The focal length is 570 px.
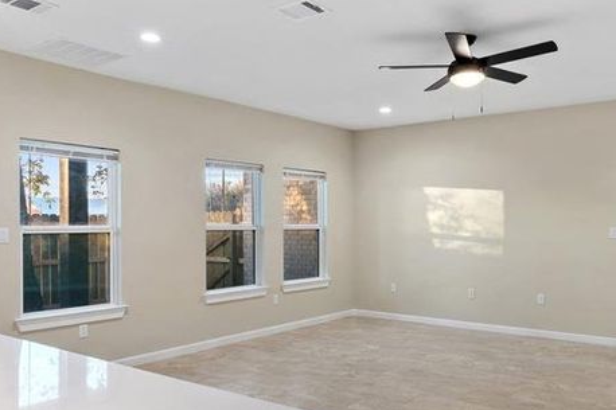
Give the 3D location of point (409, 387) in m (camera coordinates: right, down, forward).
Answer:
(0.85, 1.49, 4.66)

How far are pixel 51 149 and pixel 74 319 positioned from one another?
1.45 meters

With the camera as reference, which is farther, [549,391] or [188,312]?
[188,312]

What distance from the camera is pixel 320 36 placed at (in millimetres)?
4159

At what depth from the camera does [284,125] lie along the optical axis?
282 inches

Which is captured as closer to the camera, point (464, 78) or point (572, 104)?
point (464, 78)

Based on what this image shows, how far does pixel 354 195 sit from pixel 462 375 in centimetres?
375

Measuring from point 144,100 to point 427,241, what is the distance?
12.9 feet

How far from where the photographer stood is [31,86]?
487cm

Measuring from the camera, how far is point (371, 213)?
811 centimetres

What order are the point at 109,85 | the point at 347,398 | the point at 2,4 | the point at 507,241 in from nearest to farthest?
1. the point at 2,4
2. the point at 347,398
3. the point at 109,85
4. the point at 507,241

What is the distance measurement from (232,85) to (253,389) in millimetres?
2842

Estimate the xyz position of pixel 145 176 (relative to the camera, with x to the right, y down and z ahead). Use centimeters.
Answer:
(-152, -28, 567)

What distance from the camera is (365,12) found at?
365cm

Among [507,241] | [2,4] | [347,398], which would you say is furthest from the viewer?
[507,241]

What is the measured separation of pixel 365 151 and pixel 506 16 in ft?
15.1

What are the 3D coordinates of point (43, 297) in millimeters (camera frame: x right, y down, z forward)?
(-2195, 776, 5085)

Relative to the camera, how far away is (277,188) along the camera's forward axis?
23.2 feet

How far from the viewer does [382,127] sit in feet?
25.9

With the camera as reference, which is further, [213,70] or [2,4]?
[213,70]

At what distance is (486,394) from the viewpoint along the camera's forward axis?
4419mm

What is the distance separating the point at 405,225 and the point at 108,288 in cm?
390

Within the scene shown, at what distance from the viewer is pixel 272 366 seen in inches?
213
